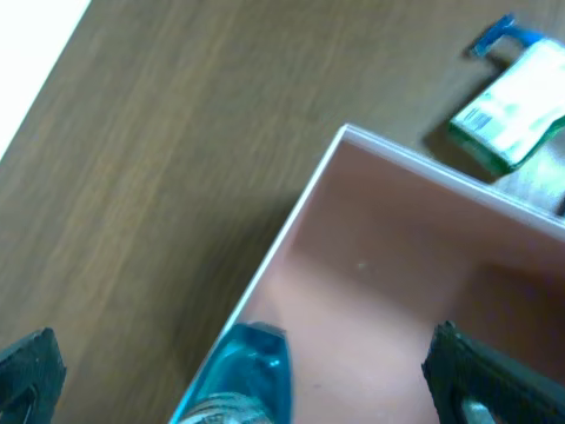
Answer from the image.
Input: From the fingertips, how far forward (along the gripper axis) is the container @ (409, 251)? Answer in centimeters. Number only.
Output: 16.4
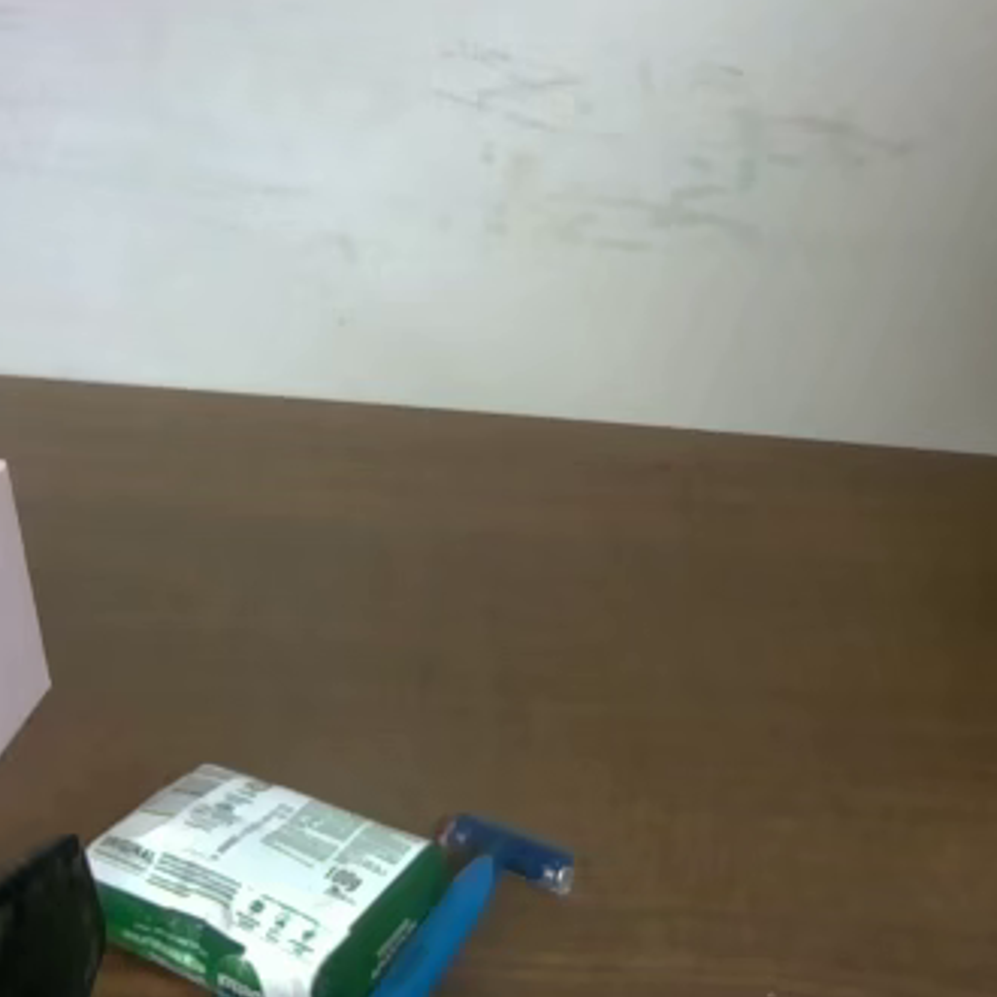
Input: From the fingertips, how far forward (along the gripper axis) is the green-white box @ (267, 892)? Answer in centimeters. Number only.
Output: 11.5
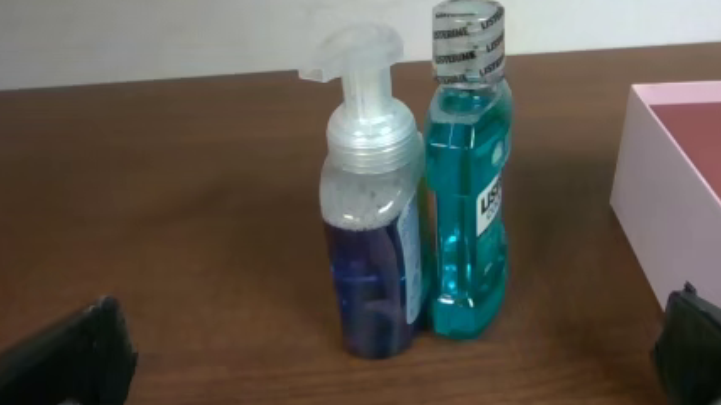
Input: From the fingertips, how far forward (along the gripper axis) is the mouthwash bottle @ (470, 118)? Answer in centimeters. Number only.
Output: 15.0
